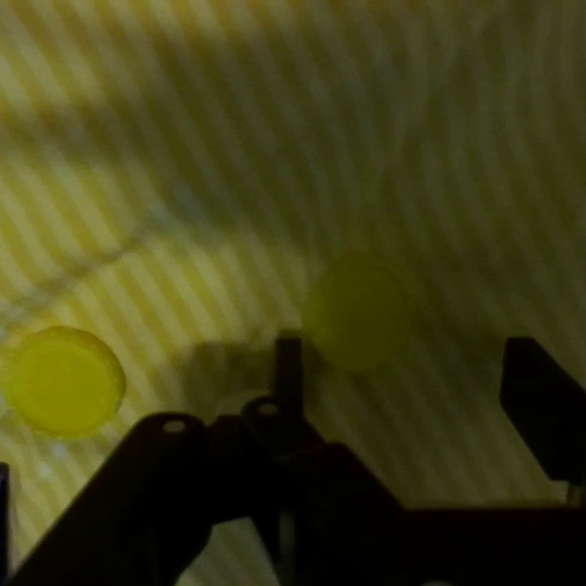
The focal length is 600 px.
Hey, how wide's the yellow disc located at (62, 377)?
(A) 18 mm
(B) 56 mm
(C) 32 mm
C
Need depth of the yellow disc located at (62, 377) from the camera.
(A) 114 mm
(B) 166 mm
B
